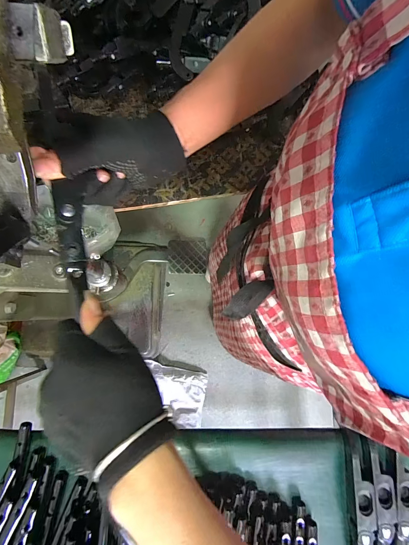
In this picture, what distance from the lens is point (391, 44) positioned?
13.8 centimetres

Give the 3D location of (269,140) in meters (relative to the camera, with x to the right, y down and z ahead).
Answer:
(0.123, -0.260, 0.553)

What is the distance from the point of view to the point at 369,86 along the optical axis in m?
0.146

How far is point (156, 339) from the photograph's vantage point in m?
1.164

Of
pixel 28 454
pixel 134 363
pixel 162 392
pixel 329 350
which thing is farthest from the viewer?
pixel 162 392

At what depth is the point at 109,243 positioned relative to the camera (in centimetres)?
44.8

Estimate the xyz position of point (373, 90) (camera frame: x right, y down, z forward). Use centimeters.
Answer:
(8.4, -9.2, 14.5)

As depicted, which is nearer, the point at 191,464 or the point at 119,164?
the point at 119,164

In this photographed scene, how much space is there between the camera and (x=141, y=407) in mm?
194

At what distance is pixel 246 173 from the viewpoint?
1.793 feet

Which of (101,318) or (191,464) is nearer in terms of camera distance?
(101,318)

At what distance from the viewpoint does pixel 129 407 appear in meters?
0.190

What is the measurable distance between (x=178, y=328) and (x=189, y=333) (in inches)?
2.10

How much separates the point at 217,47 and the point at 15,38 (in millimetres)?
511

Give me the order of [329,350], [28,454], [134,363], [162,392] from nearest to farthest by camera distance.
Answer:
1. [329,350]
2. [134,363]
3. [28,454]
4. [162,392]

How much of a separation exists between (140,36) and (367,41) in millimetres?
511

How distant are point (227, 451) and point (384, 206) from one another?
0.419 meters

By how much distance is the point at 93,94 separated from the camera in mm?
539

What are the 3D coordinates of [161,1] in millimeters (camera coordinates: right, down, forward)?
(-78, -484, 478)

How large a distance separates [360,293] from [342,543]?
0.456m

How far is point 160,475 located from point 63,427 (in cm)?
7.2

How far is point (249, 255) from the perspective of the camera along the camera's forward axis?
0.374 metres

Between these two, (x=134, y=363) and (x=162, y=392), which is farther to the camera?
(x=162, y=392)
